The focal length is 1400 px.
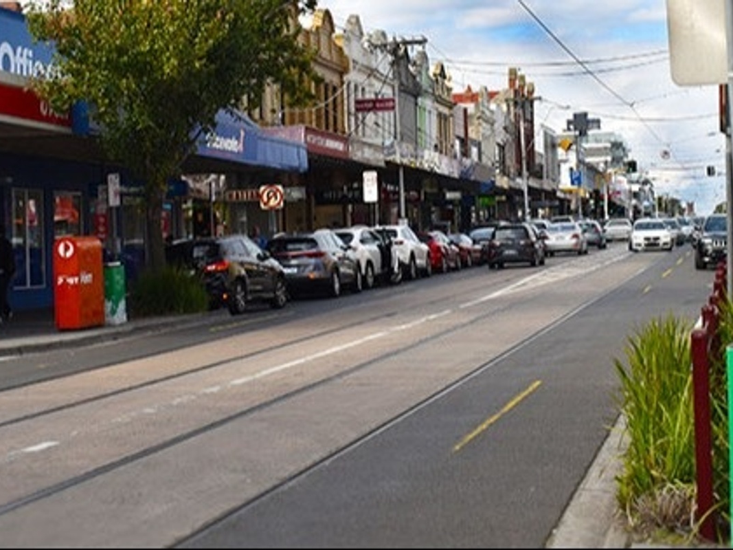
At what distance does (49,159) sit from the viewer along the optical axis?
109 ft

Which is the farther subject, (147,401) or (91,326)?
(91,326)

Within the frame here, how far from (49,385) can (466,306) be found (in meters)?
13.3

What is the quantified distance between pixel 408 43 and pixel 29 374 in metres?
47.9

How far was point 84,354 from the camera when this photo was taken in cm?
2095

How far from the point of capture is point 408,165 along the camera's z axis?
55.9m

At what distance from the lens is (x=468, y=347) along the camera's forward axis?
19.1m

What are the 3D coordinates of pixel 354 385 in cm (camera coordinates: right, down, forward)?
(-13, 119, 1509)

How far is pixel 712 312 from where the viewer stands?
344 inches

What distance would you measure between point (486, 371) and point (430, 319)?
880 cm

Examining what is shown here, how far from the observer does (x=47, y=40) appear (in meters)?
27.9

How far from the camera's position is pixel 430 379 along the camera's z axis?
15522 mm

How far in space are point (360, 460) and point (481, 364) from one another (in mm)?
6696

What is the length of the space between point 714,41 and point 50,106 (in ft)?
61.7

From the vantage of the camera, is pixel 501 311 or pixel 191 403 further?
pixel 501 311

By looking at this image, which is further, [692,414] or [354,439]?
[354,439]

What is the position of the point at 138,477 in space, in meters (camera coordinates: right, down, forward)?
(-1.58, 1.40, 9.72)

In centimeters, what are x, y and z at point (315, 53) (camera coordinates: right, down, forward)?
(-127, -556, 3506)

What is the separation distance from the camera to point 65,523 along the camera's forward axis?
819cm

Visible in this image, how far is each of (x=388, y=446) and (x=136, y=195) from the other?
87.6 feet

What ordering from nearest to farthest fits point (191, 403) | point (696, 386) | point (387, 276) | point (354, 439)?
point (696, 386) → point (354, 439) → point (191, 403) → point (387, 276)

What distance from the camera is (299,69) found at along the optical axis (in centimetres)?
3003

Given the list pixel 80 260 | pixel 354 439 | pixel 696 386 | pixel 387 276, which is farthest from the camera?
pixel 387 276
